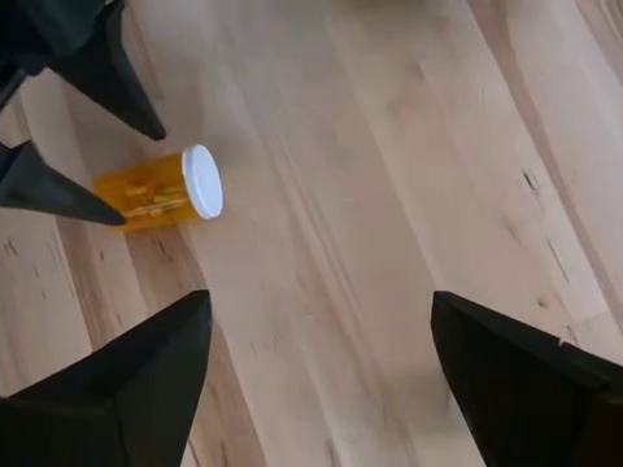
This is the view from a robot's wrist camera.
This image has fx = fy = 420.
What depth does the camera see the spot at 53,278 at, in mm?

Roughly 277 mm.

Please tell me the depth of the spot at 221,122 as seen from the camera. Answer in mm.

Roughly 281 mm.

What's the depth to the spot at 136,140, in mm?

Roughly 283 mm.

Work out how far the spot at 326,88 is from the camera's viewpoint. Answer in mm.

Roughly 279 mm.

Judging from the image, how far is the spot at 326,88 from the spot at 430,204, in mm?

Roughly 101 mm.

How far off is the spot at 160,199 from whoever took this picture, in mm?

Roughly 239 mm.

